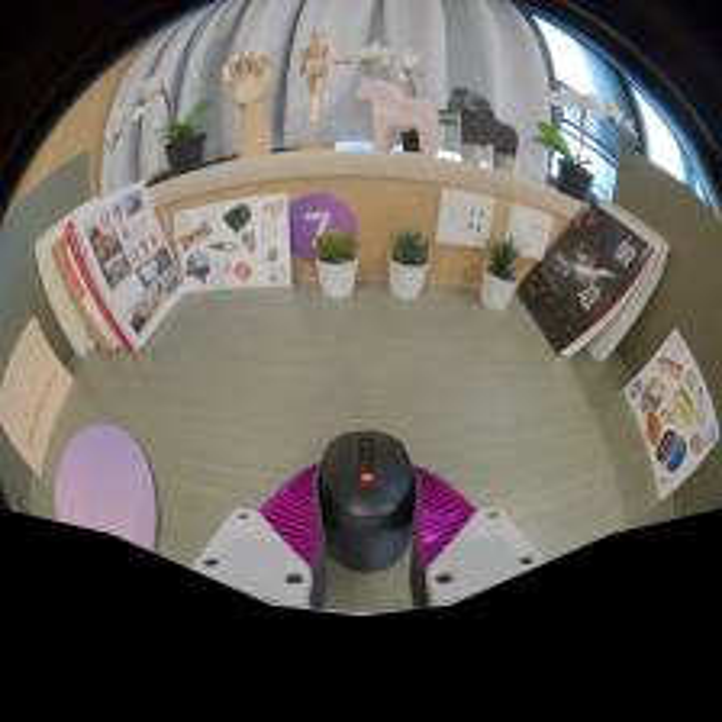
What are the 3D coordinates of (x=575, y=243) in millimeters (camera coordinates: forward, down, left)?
(335, -195, -357)

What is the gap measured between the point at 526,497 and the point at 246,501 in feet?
0.830

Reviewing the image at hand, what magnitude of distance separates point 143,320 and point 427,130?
1.748 ft

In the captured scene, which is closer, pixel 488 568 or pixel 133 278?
pixel 488 568

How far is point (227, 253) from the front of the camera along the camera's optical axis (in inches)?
15.78

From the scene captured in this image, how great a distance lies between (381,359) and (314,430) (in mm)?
118

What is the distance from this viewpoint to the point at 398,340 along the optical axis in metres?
0.353

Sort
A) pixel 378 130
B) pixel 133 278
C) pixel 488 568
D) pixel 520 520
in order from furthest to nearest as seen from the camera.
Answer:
pixel 378 130 → pixel 133 278 → pixel 520 520 → pixel 488 568

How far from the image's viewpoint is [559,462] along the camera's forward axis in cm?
22.8

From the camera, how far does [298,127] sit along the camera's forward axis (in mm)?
508

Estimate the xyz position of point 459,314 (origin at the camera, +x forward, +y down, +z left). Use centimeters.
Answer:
(40.1, -6.8, -14.6)

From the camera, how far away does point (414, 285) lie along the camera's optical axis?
15.87 inches

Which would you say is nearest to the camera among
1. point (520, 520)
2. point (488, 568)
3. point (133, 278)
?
point (488, 568)

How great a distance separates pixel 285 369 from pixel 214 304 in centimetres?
20.2

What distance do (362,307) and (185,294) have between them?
0.327 meters

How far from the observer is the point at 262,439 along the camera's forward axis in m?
0.249

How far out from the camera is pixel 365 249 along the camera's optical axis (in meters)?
0.421

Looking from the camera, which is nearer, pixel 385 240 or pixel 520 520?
pixel 520 520

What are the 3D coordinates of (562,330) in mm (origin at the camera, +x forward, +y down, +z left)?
(343, -45, -302)

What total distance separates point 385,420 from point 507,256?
30.5 centimetres

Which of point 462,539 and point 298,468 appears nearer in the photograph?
point 462,539

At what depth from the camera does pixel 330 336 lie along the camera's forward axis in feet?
1.164

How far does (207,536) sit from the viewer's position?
17.6 centimetres
